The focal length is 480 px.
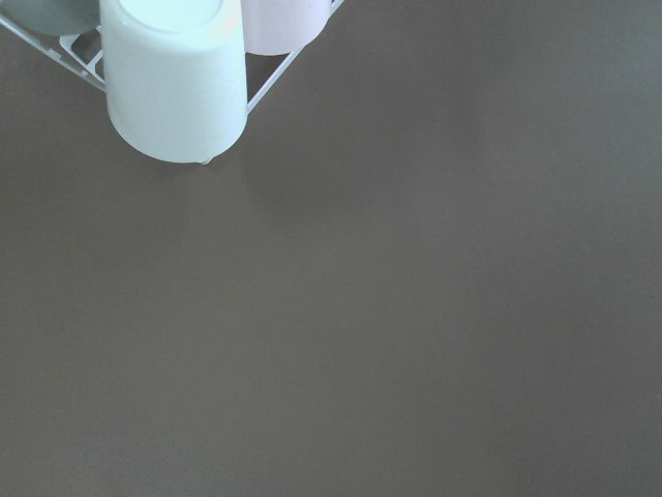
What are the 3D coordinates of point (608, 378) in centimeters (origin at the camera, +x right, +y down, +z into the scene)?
(21.7, 10.0, 37.6)

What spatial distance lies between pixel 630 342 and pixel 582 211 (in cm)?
11.0

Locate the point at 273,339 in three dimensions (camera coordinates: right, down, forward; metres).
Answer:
(-0.044, 0.067, 0.367)

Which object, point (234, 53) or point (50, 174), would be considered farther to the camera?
point (50, 174)

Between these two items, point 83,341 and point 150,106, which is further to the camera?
point 83,341

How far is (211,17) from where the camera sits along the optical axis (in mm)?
206

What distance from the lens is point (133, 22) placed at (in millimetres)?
199

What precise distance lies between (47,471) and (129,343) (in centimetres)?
12.1

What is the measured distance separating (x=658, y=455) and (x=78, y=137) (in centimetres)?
51.1

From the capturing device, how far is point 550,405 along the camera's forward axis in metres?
0.38

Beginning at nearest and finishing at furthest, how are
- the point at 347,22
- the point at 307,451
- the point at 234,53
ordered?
the point at 234,53, the point at 347,22, the point at 307,451

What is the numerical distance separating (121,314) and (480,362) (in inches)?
10.87

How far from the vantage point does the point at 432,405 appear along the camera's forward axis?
37.4 cm

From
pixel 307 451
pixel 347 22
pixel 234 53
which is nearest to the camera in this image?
pixel 234 53

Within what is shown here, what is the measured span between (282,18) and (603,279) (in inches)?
11.82

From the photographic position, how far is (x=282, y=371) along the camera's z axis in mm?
369

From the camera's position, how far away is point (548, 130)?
1.183 feet

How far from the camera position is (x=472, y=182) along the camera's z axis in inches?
14.25

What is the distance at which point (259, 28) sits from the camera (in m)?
0.25

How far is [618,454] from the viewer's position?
0.38m

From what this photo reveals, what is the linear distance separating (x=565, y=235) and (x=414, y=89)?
0.16 meters

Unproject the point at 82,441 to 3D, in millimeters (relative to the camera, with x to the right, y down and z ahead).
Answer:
(-191, 146, 368)

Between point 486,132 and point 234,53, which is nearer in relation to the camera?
point 234,53
